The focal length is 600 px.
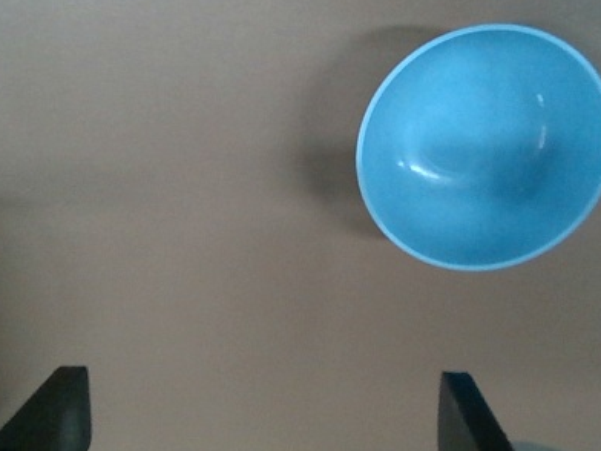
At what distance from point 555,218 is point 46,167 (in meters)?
0.311

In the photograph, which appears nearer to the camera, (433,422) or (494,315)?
(494,315)

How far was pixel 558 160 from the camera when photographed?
0.340 meters

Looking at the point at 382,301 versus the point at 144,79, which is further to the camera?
the point at 382,301

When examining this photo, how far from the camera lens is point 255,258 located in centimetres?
40.2

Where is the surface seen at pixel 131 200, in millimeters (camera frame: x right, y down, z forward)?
(-110, -17, 387)

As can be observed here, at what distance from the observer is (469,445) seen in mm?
124

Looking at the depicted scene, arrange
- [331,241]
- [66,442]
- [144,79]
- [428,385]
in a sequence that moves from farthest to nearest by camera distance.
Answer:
[428,385]
[331,241]
[144,79]
[66,442]

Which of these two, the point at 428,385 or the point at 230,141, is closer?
the point at 230,141

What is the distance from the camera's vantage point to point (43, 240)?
40.1 centimetres

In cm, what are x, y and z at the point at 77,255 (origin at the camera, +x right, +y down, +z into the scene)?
(-15.1, 2.0, 40.5)

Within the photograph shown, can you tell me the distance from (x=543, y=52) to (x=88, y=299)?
331 mm

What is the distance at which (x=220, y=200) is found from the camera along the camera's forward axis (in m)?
0.385

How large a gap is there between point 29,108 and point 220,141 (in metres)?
0.119

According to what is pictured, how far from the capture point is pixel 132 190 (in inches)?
15.11

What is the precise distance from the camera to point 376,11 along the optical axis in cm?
33.2

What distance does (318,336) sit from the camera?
0.427 meters

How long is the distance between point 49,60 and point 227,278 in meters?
0.179

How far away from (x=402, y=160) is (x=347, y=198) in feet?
0.146

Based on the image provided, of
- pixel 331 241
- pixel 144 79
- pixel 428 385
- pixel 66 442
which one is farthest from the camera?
pixel 428 385

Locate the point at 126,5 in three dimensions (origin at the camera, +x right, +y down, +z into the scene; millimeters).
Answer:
(-101, -127, 334)

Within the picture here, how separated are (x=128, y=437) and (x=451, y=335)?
0.852 ft

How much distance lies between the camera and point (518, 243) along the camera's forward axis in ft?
1.115
